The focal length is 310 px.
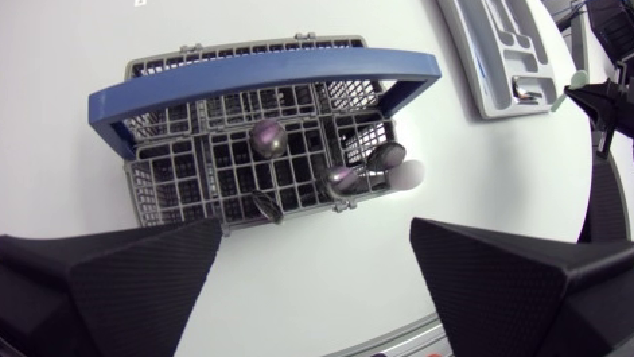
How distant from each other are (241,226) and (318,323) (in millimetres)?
196

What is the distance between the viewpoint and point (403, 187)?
0.232 metres

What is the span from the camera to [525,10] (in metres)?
0.496

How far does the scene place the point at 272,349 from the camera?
32.3 centimetres

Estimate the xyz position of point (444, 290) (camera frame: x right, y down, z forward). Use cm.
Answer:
(3.9, 3.5, 8.4)

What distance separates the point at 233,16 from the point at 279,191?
0.271 meters

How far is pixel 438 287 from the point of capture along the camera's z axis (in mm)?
88

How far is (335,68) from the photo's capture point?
14.3 centimetres

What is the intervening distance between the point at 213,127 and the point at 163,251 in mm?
164

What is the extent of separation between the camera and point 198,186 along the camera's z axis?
8.29 inches

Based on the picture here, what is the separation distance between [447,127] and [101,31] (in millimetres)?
520

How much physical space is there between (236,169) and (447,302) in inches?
7.23

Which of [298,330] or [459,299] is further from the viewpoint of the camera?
[298,330]

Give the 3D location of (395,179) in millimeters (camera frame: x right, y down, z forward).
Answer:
(62, 2, 237)

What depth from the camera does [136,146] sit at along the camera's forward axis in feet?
0.651

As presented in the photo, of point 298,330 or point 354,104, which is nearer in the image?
point 354,104

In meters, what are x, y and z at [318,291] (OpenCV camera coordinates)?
(0.002, 0.135, 0.347)

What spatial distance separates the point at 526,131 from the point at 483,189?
18.3 cm

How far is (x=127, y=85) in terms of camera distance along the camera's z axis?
11.9 cm

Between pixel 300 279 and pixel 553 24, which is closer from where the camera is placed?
pixel 300 279

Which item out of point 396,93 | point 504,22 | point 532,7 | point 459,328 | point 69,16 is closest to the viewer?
point 459,328

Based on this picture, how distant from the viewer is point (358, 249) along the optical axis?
36.6 cm

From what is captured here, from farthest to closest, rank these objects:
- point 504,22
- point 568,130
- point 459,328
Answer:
point 568,130, point 504,22, point 459,328
